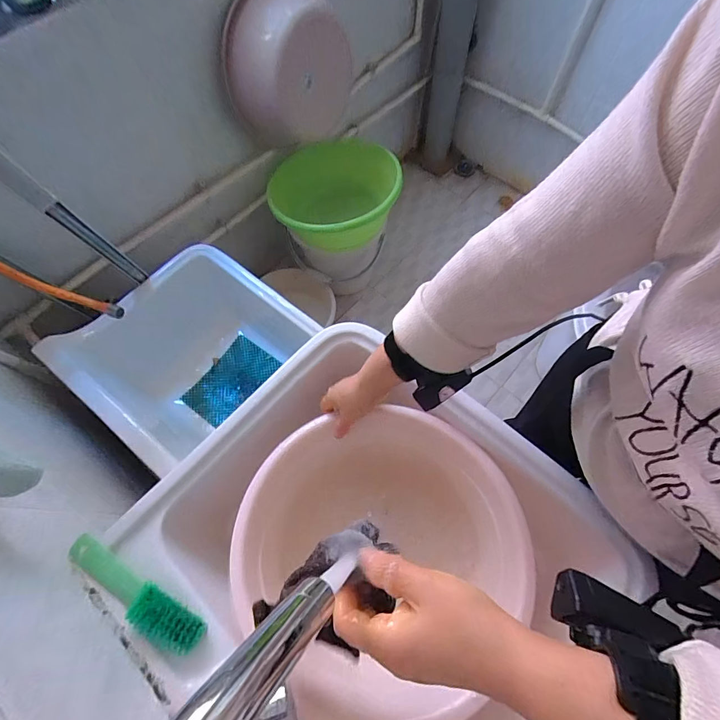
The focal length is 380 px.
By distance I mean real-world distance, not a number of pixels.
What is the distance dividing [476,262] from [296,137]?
1333mm

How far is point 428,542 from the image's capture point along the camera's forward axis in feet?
1.827

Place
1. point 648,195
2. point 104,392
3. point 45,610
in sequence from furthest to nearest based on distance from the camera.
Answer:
point 104,392 → point 45,610 → point 648,195

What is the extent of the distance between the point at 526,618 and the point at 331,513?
290 millimetres

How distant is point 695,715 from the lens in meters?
0.169

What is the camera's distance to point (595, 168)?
227 millimetres

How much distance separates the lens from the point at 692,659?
19.7 cm

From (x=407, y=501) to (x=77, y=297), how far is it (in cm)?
68.9

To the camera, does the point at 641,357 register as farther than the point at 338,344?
No

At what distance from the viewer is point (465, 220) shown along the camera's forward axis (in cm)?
165.8

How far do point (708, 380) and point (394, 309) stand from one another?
3.979 feet

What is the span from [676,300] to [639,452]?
154 millimetres

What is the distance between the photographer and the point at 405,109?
5.096 ft

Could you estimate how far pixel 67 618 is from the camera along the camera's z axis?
1.267ft

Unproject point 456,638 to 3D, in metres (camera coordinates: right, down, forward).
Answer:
(0.055, 0.160, 0.212)

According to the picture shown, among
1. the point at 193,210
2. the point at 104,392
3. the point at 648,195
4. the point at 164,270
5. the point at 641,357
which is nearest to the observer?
the point at 648,195

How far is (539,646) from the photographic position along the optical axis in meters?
0.205

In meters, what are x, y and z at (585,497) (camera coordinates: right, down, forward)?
(0.279, 0.172, 0.459)

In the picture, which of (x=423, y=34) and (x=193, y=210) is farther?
(x=423, y=34)

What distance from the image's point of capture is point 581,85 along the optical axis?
49.28 inches

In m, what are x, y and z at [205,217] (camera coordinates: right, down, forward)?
(-0.461, -0.423, 1.150)

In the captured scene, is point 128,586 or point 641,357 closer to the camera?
point 641,357
